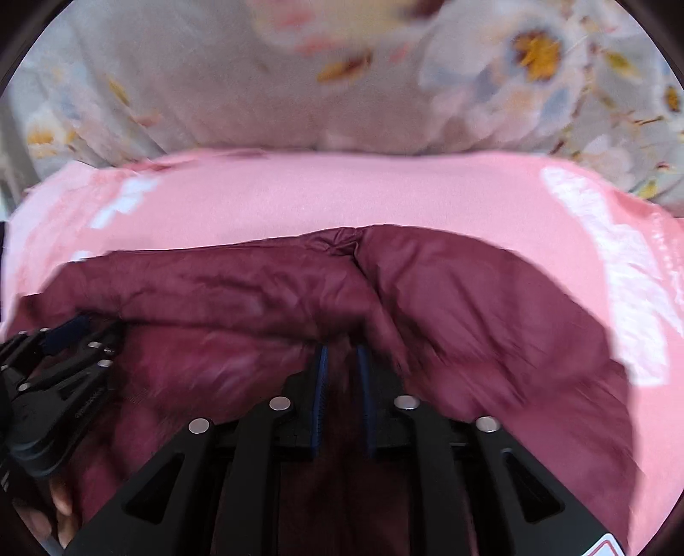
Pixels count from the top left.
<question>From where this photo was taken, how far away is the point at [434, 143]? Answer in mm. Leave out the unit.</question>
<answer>259</answer>
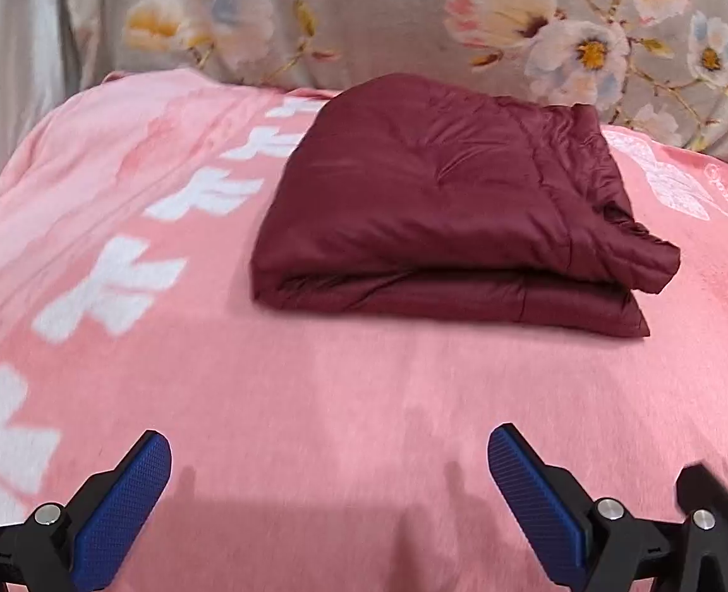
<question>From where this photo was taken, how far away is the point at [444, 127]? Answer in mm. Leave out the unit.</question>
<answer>262</answer>
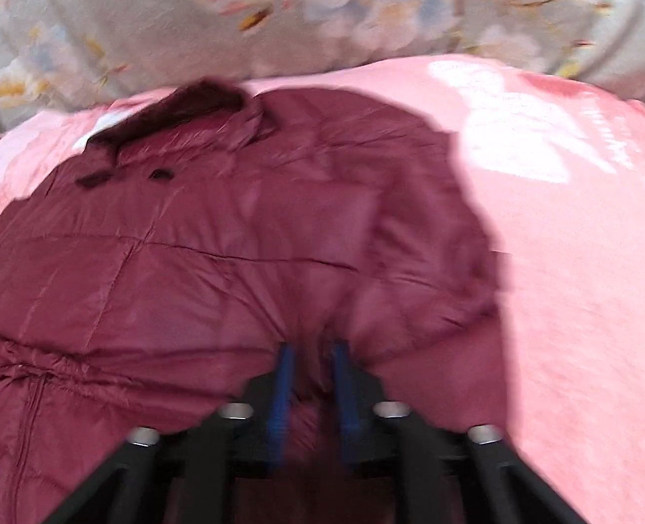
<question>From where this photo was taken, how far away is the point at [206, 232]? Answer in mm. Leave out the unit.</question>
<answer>159</answer>
